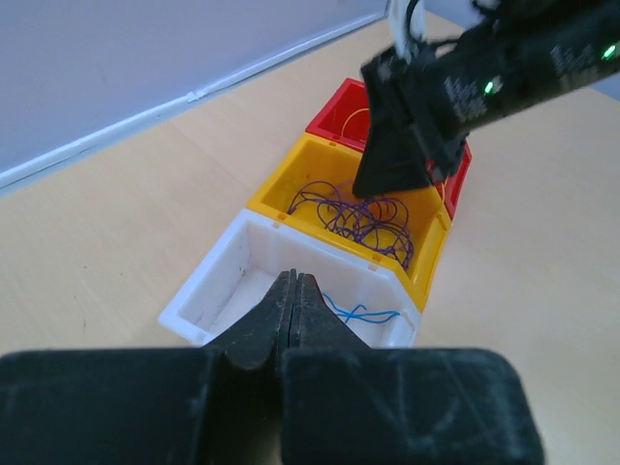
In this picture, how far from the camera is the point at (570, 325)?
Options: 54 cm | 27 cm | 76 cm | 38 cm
38 cm
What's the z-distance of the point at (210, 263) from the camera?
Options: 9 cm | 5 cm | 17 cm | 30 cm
30 cm
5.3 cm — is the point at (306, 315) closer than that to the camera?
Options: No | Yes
No
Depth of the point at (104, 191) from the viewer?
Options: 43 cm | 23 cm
43 cm
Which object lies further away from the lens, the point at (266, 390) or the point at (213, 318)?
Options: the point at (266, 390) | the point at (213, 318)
the point at (213, 318)
